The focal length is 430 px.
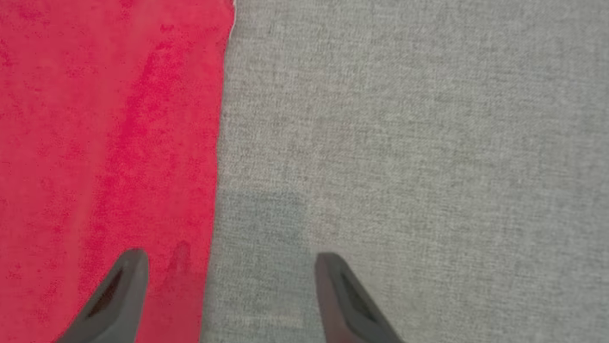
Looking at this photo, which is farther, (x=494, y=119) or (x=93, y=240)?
(x=494, y=119)

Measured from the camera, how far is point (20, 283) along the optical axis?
0.507 feet

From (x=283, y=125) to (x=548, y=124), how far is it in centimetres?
10.5

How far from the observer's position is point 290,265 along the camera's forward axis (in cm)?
17.0

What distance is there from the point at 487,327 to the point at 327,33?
13.4 cm

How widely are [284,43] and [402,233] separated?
9.2cm

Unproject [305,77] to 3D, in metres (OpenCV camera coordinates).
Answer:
(-0.001, -0.038, 0.185)

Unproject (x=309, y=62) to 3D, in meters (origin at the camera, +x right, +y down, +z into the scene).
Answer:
(0.001, -0.045, 0.187)

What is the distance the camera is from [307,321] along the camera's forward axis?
0.547 feet

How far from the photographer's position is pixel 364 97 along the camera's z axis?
18.6cm

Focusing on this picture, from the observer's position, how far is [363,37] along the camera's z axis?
0.19 m

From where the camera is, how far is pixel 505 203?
18.4 centimetres

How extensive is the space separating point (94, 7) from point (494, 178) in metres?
0.18

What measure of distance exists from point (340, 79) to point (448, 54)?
45mm

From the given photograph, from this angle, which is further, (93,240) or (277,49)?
(277,49)

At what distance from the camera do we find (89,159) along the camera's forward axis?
0.551 feet

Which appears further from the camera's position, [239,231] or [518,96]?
[518,96]

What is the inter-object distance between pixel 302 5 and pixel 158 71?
6.8cm

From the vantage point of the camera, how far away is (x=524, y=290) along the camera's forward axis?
17.9cm

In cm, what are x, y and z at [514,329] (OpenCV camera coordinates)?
(8.0, 6.2, 17.6)

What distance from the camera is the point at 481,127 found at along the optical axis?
7.44 inches
